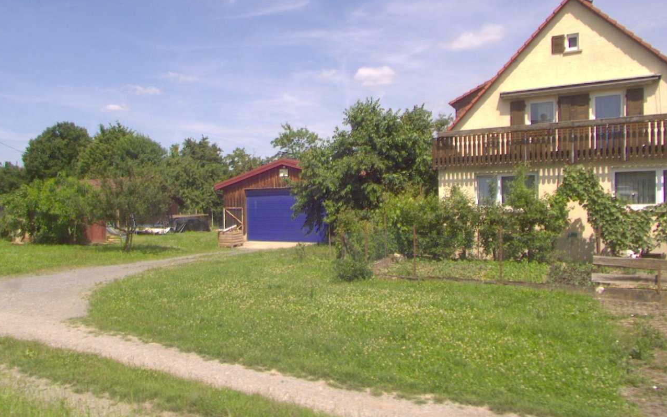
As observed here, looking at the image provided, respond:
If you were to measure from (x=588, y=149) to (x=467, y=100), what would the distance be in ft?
21.0

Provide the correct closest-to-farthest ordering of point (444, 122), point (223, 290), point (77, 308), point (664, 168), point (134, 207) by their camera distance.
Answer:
1. point (77, 308)
2. point (223, 290)
3. point (664, 168)
4. point (134, 207)
5. point (444, 122)

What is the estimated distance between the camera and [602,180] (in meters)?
18.0

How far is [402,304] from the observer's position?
997cm

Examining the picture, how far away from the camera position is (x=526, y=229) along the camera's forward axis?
58.0 ft

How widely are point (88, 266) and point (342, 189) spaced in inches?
466

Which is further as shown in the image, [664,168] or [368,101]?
[368,101]

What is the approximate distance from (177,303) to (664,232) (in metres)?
14.6

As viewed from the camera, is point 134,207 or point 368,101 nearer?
point 134,207

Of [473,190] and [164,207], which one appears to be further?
[164,207]

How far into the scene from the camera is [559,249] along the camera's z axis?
18493mm

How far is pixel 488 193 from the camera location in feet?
64.8

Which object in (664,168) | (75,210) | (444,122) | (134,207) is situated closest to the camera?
(664,168)

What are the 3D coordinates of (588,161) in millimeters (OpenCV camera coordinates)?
(8237, -1483, 17905)

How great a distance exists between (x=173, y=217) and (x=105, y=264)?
20.4 m

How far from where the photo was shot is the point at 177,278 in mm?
12676

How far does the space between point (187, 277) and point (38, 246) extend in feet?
45.6

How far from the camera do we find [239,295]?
34.6 ft

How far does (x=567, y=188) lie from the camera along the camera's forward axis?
17417 mm

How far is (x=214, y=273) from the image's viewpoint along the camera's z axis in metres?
13.7

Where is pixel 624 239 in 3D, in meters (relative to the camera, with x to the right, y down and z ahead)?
(8.66, 0.89, 16.62)

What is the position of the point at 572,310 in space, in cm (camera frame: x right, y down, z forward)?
(416, 173, 964)

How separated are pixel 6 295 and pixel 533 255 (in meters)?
15.6
